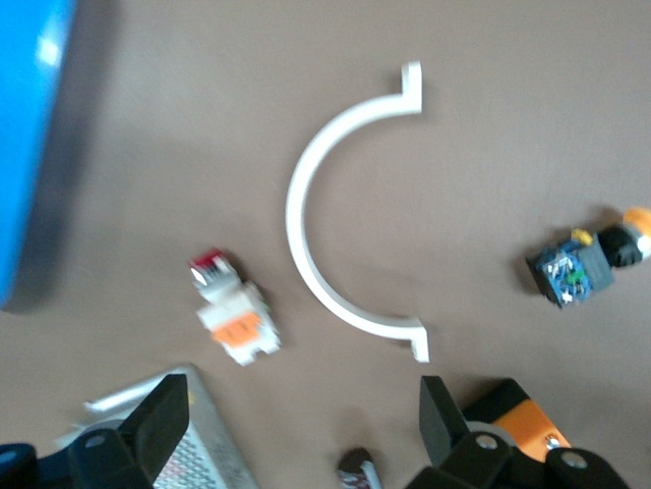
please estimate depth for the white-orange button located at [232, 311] It's about 10.6 in away.
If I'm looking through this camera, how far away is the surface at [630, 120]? About 10.5 in.
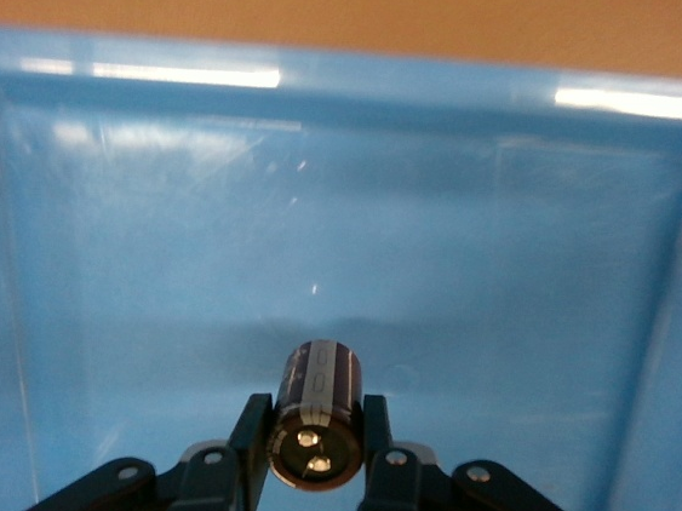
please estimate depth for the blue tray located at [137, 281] It's about 7.9 in away.
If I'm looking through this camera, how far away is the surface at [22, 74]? About 6.7 in.
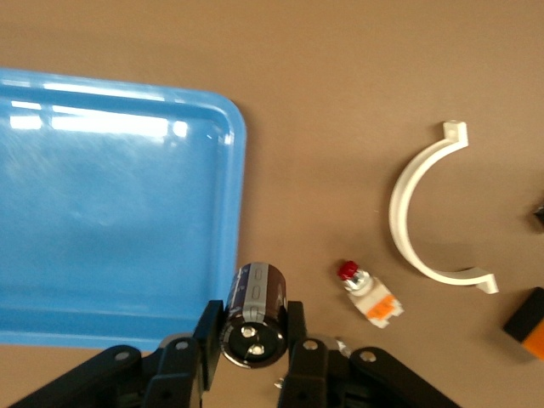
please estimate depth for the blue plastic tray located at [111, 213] It's about 13.4 in away.
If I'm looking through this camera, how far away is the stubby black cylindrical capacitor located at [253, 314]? About 5.3 in.
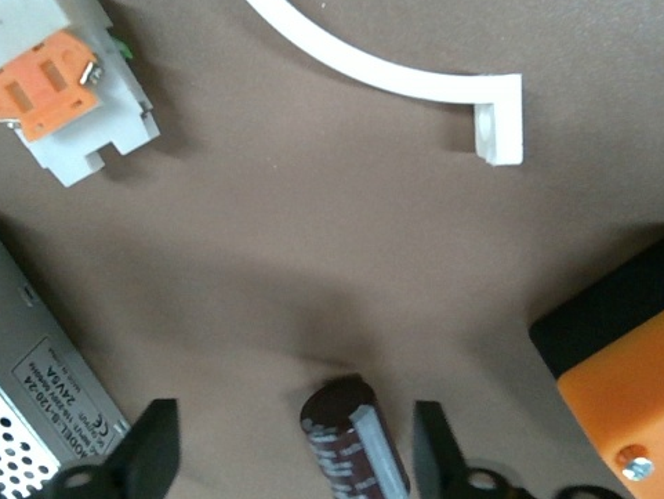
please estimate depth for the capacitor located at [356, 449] It's about 7.1 in away.
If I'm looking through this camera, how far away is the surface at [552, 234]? About 7.3 in.
